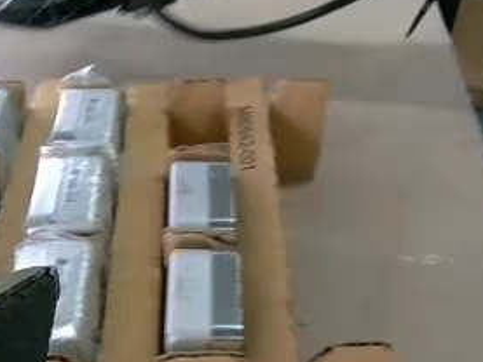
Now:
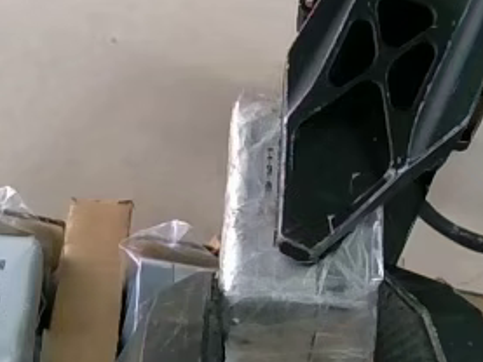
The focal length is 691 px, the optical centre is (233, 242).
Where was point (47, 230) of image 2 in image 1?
[12, 86]
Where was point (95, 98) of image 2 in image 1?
[72, 41]
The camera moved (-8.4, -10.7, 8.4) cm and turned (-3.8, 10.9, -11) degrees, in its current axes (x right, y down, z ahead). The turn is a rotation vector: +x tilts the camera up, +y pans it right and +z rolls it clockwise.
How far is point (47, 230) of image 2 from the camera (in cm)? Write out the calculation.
In image 1: (12, 86)
Lens distortion: small
With the camera's turn undone = (12, 86) rotated by (3.8, -10.9, 11) degrees = (-106, -35)
Parallax in y = -35 - 230 = -265 px
Pixels from centre = -35 - 242 = -277 px
Depth = (focal length * move down - pixels from centre * move ahead) / parallax = (691 * (-10.7) - (-277) * 8.4) / (-265) = (-7393.7 - (-2326.8)) / (-265) = -5066.9 / (-265) = 19.1 cm
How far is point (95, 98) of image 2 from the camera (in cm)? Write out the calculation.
In image 1: (72, 41)
Lens distortion: small
With the camera's turn undone = (72, 41) rotated by (3.8, -10.9, 11) degrees = (-29, -67)
Parallax in y = -67 - 98 = -165 px
Pixels from centre = -67 - 242 = -309 px
Depth = (focal length * move down - pixels from centre * move ahead) / parallax = (691 * (-10.7) - (-309) * 8.4) / (-165) = (-7393.7 - (-2595.6)) / (-165) = -4798.1 / (-165) = 29.1 cm
